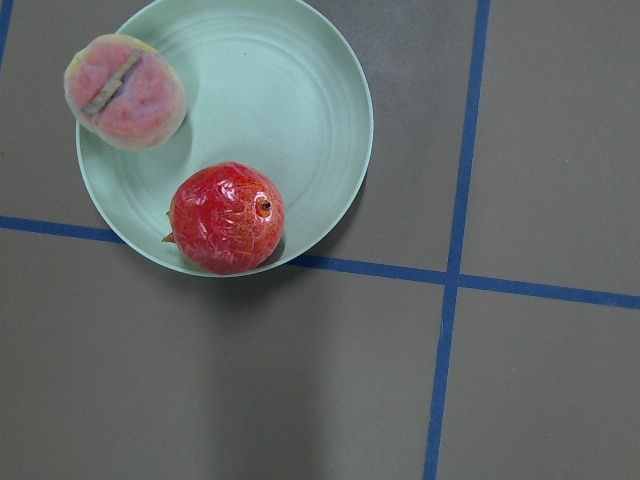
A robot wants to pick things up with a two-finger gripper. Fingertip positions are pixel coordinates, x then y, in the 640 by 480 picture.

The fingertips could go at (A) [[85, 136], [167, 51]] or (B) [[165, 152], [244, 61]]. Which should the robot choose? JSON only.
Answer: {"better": "A", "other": "slips"}

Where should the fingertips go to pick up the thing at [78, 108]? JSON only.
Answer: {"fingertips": [[92, 144], [170, 50]]}

